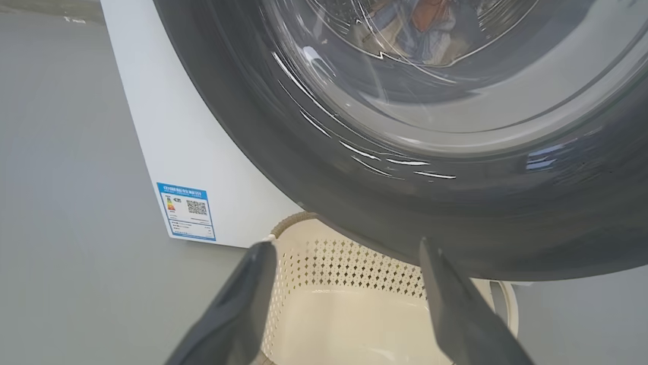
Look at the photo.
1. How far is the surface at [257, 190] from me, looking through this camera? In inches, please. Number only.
19.0
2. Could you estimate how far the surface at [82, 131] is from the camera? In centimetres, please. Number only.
77.2
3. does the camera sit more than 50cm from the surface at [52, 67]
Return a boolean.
true
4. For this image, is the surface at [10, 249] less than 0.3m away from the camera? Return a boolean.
false
